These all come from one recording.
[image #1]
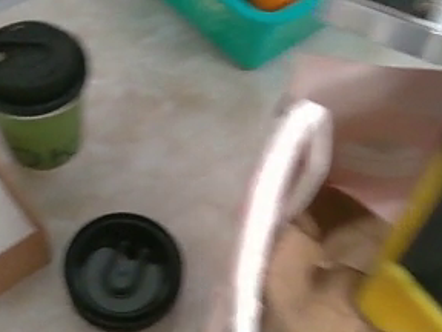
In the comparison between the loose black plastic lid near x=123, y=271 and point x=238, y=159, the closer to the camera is the loose black plastic lid near x=123, y=271.
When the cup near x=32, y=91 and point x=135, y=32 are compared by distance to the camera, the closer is the cup near x=32, y=91.
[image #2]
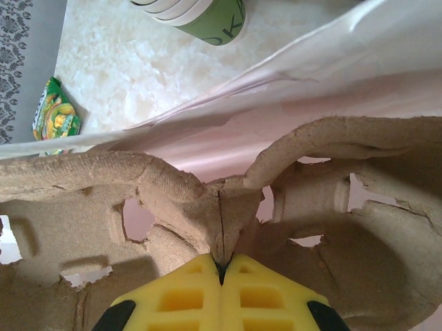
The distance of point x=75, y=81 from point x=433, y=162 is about 0.60 m.
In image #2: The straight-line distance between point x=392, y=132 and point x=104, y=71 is 0.52 m.
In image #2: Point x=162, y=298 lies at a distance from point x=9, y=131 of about 0.70 m.
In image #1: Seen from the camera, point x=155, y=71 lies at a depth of 0.61 m.
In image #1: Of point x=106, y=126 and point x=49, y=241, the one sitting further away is point x=106, y=126.
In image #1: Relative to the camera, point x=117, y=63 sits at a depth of 0.61 m.
